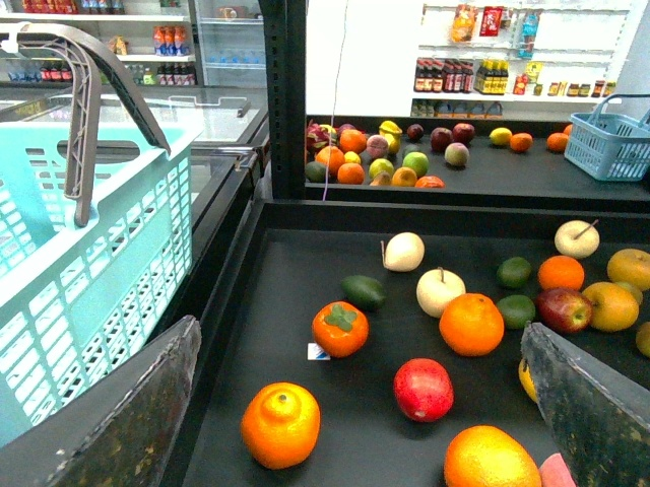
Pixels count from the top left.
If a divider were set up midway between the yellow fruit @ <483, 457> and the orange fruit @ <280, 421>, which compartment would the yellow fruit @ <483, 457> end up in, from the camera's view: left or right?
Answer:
Right
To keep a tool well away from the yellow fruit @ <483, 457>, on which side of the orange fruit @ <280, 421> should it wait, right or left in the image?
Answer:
Left
